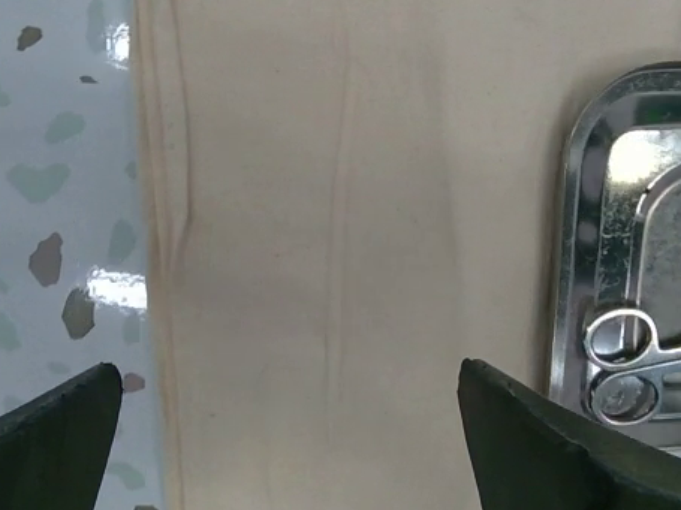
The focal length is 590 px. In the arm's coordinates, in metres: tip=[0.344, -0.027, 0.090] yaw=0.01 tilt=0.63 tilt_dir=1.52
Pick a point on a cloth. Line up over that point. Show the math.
Cloth: pixel (344, 210)
Spot straight below the gripper: (290, 294)
Gap right in the picture ~ 0.021 m
Gap up in the picture ~ 0.033 m
Picture right, in the arm's axes = (cos(yaw), sin(yaw)) = (cos(0.01), sin(0.01)) = (1.000, 0.010)
Picture up, in the arm's axes = (-sin(yaw), cos(yaw)) = (-0.010, 1.000)
Move = gap right * picture right + gap up * picture up = 0.021 * (1.000, 0.010) + 0.033 * (-0.010, 1.000) = (0.021, 0.033) m
Goal = tip + move = (0.344, -0.027) + (0.021, 0.033) = (0.365, 0.006) m
Length of the move = sqrt(0.021**2 + 0.033**2) = 0.039 m
Lined up to begin with (within 0.02 m)? 0.039 >= 0.02, so no
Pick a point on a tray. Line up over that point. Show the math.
Tray: pixel (582, 210)
Spot straight below the gripper: (290, 294)
Gap right in the picture ~ 0.112 m
Gap up in the picture ~ 0.033 m
Picture right, in the arm's axes = (cos(yaw), sin(yaw)) = (cos(0.01), sin(0.01)) = (1.000, 0.010)
Picture up, in the arm's axes = (-sin(yaw), cos(yaw)) = (-0.010, 1.000)
Move = gap right * picture right + gap up * picture up = 0.112 * (1.000, 0.010) + 0.033 * (-0.010, 1.000) = (0.112, 0.034) m
Goal = tip + move = (0.344, -0.027) + (0.112, 0.034) = (0.456, 0.007) m
Length of the move = sqrt(0.112**2 + 0.034**2) = 0.117 m
Lined up to begin with (within 0.02 m)? 0.117 >= 0.02, so no
